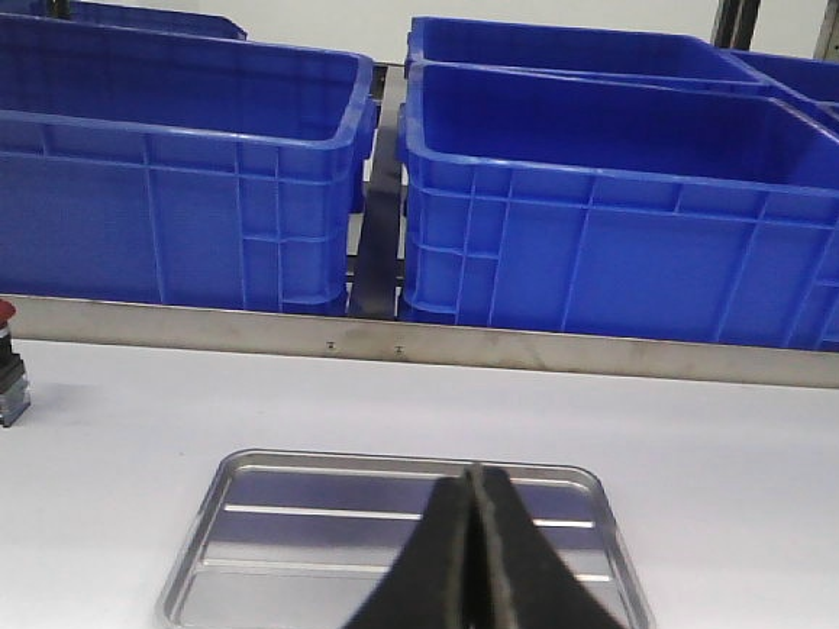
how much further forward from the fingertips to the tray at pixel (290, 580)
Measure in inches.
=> ~7in
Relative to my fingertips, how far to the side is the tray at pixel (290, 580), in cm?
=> left 9cm
